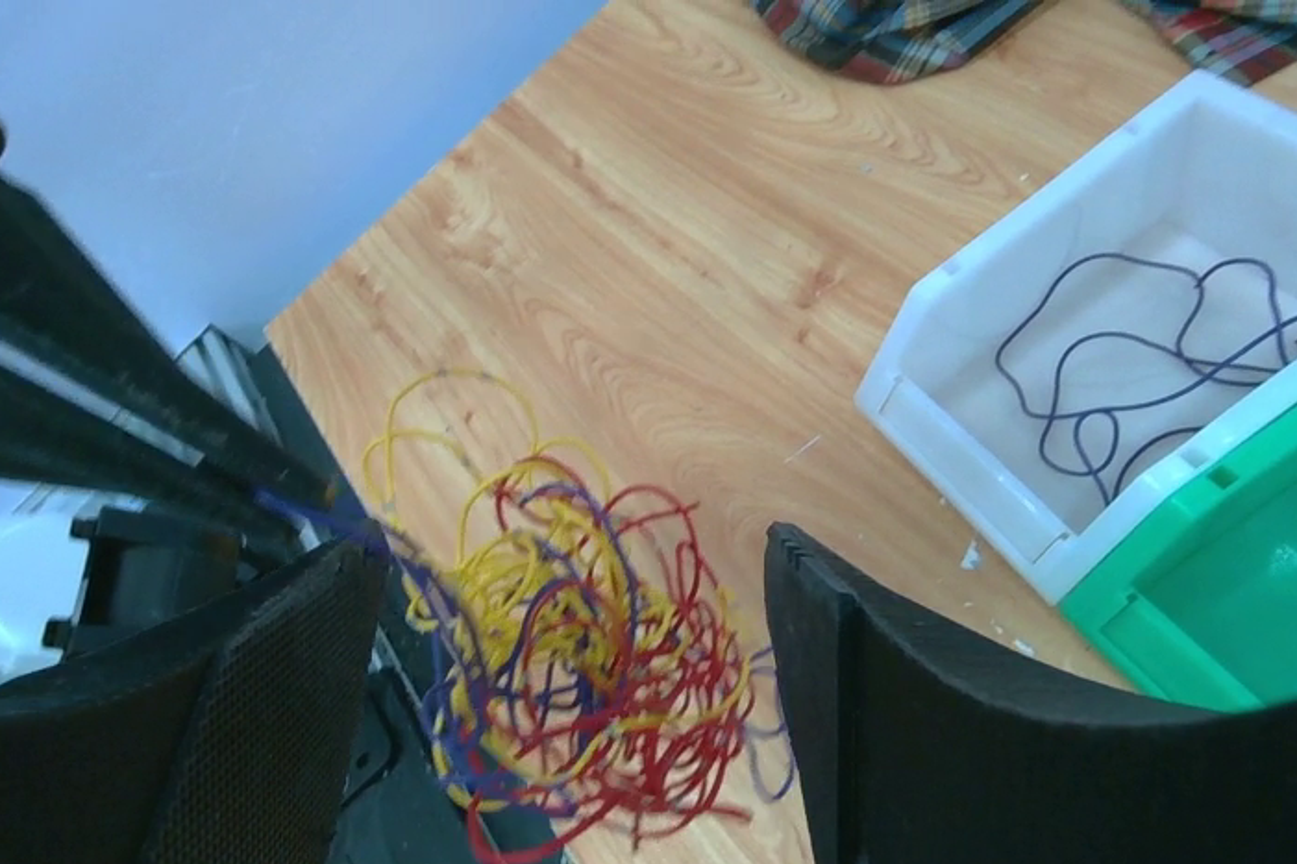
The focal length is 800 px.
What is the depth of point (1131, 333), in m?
0.36
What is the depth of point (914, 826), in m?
0.08
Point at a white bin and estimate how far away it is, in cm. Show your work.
Position in the image: (1223, 180)
Endpoints: (1048, 183), (1248, 435)
Span in pixels = √((1248 - 1048)² + (435 - 183)²) = 322 px
True span ≈ 12.2 cm
Distance = focal length · true span / span in pixels = 800 · 12.2 / 322 = 30.3 cm
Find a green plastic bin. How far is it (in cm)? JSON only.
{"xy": [1235, 605], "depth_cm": 30.0}
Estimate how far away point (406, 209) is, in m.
0.61
